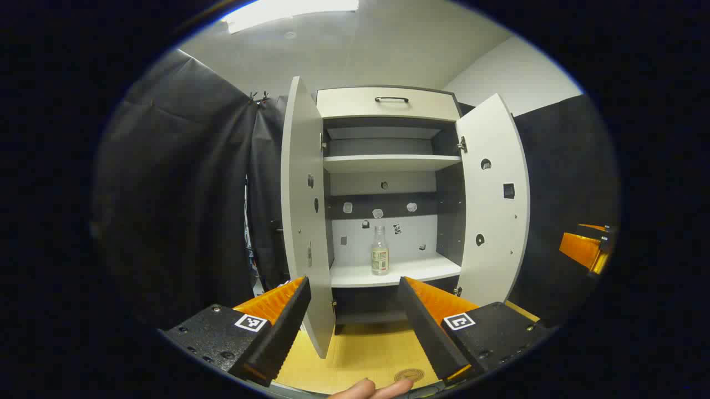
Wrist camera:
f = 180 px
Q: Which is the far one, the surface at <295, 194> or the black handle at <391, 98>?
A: I think the black handle at <391, 98>.
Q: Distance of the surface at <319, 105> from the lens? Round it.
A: 19 in from the camera.
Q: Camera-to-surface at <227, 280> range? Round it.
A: The camera is 23 in from the surface at <227, 280>.
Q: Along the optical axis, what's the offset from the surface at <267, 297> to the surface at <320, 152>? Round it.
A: 15 in more distance.
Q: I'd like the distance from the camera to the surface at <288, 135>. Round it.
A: Close to 10 in.
